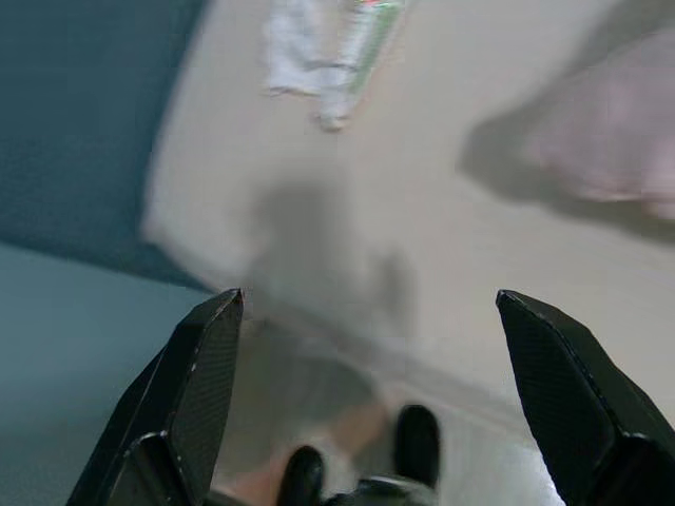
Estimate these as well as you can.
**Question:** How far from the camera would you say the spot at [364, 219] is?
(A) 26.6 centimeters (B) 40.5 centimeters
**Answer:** A

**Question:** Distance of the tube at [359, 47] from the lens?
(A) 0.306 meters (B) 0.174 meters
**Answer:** A

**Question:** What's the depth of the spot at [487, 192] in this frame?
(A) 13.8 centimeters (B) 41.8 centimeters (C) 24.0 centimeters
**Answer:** C

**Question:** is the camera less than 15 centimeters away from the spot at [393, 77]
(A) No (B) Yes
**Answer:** A

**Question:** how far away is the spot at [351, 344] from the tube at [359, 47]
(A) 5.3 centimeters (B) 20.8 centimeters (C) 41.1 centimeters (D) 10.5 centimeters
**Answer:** B

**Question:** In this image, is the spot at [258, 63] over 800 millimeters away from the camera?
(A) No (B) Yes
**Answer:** A

